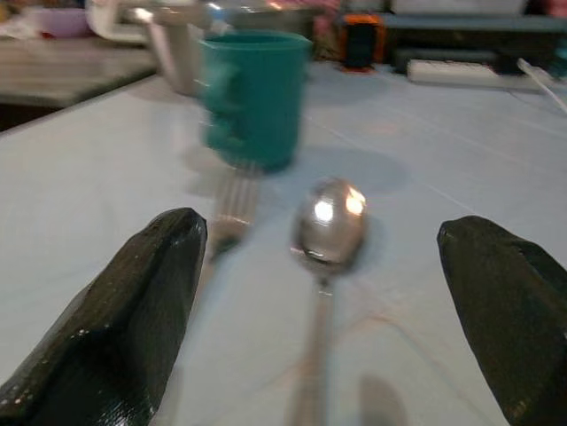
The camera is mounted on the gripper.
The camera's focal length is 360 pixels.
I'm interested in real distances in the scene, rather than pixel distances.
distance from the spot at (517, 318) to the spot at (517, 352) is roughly 7 mm
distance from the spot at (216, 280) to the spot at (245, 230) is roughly 42 mm
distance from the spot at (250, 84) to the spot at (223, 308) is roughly 135 mm
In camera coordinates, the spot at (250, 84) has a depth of 220 mm.
